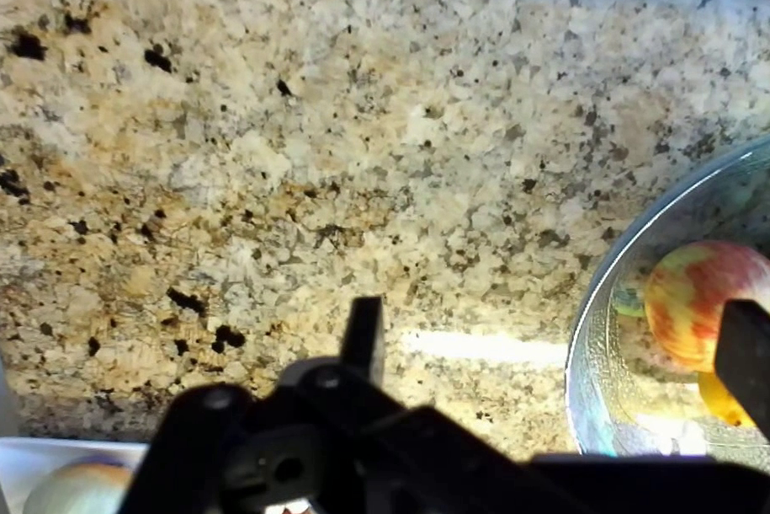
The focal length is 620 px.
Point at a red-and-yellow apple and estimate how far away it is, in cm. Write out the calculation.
Pixel: (690, 295)
Edges: (655, 338), (765, 258)
Apparent size = sqrt((765 - 655)^2 + (338 - 258)^2) = 136 px
Real size: about 7.9 cm
Depth = focal length * real size / apparent size = 620 * 7.9 / 136 = 36.0 cm
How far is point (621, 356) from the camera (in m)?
0.470
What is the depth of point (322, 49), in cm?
37.6
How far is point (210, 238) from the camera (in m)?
0.435
